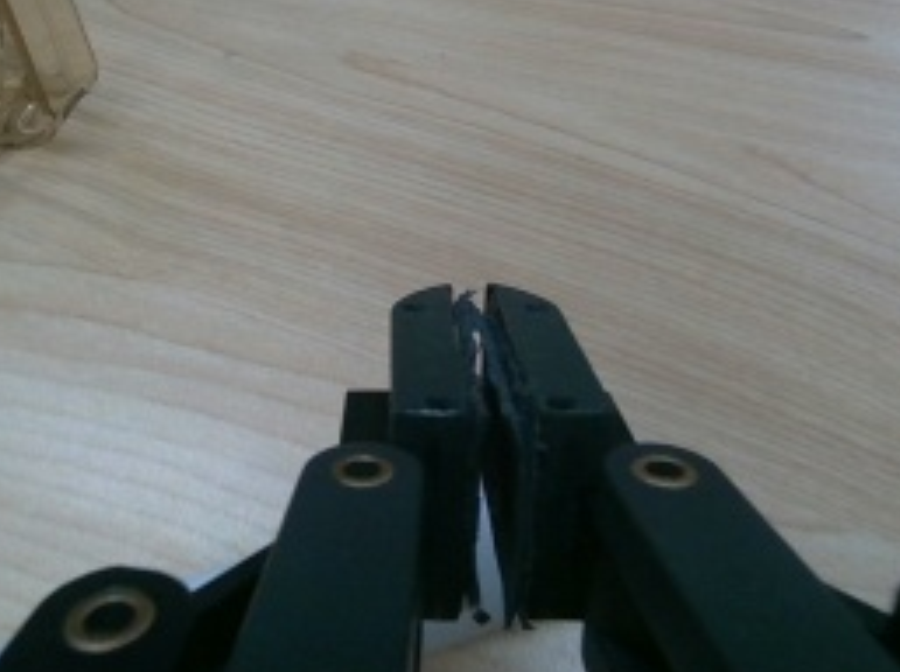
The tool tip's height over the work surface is 2 in.
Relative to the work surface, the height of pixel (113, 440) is 0 in.
